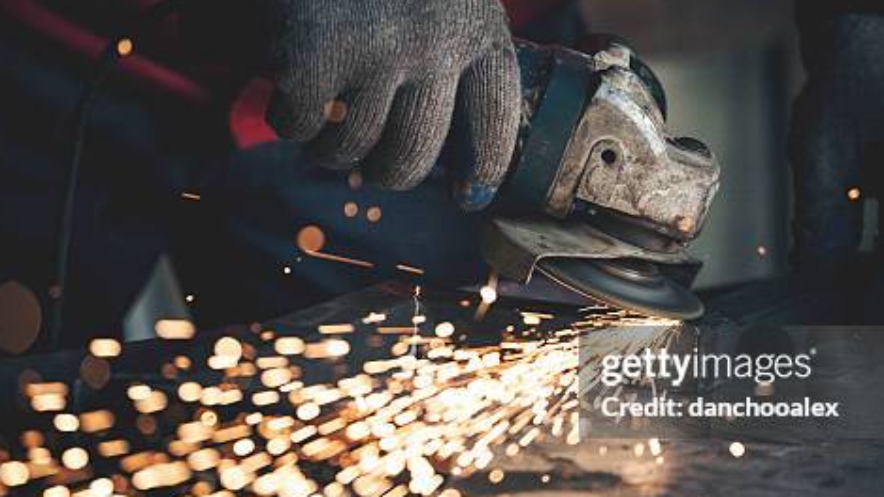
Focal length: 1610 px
How much greater is the camera distance to the grey knit glove @ (x=881, y=151) than to the grinder disc @ (x=624, y=285)?
26.7 centimeters
Say the depth of point (x=340, y=21).
80.6 centimeters
Distance of the grey knit glove @ (x=881, y=151) relative to the grinder disc @ (x=624, y=285)?
34.7 centimeters
What distance is there between point (x=163, y=142) and point (x=581, y=349)?
36.1 centimeters
